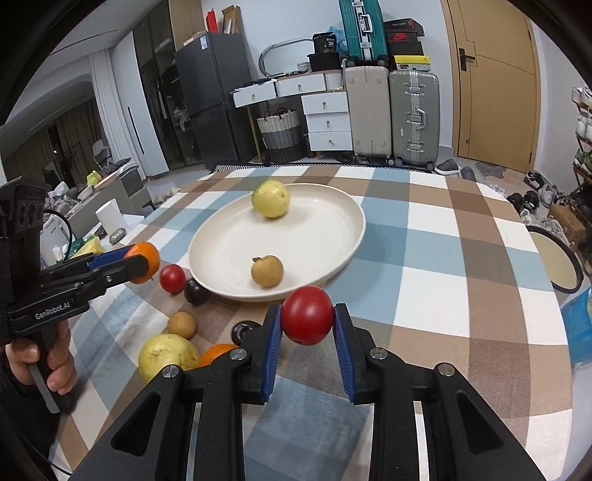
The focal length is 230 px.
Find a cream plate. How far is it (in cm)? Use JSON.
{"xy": [319, 234], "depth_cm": 25.0}
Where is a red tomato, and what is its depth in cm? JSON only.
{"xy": [307, 311], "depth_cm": 11.0}
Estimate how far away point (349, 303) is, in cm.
18.2
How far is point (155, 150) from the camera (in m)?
2.275
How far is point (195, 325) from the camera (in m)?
0.176
